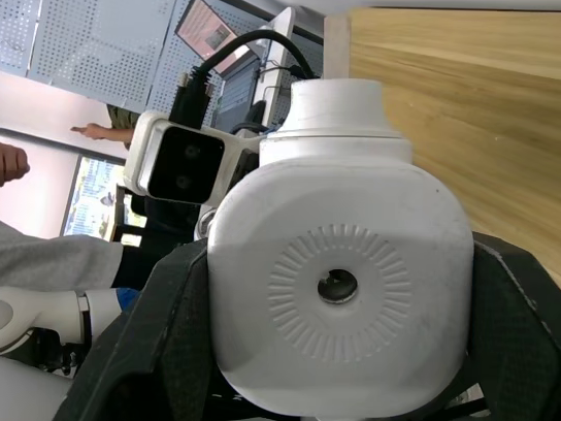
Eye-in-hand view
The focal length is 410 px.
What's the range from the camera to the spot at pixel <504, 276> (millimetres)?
roughly 73 mm

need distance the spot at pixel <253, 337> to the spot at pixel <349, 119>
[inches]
roughly 2.1 in

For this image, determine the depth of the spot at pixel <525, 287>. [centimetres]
roughly 6.7 cm

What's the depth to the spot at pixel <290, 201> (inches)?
roughly 3.2 in

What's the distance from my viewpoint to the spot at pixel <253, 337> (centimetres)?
roughly 8.7 cm

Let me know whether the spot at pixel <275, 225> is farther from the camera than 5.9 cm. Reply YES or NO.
YES

